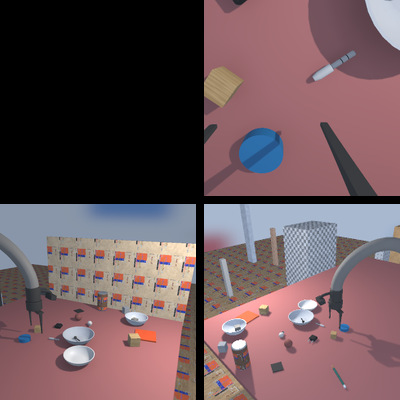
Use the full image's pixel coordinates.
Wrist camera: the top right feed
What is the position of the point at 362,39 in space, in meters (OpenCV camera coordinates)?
(0.067, -0.066, 0.181)

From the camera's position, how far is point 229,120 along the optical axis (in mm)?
194

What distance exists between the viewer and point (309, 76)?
0.617ft

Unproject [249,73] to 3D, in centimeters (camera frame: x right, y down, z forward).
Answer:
(-6.3, -2.9, 17.8)

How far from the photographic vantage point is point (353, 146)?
0.739 ft

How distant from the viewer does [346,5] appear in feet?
0.551

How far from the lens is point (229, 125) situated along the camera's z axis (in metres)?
0.196

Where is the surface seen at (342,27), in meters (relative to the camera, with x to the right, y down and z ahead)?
(0.044, -0.079, 0.174)

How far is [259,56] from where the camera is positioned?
0.173 m

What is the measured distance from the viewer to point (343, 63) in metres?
0.188

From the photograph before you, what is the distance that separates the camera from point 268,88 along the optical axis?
187mm

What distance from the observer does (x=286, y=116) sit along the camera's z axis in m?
0.201
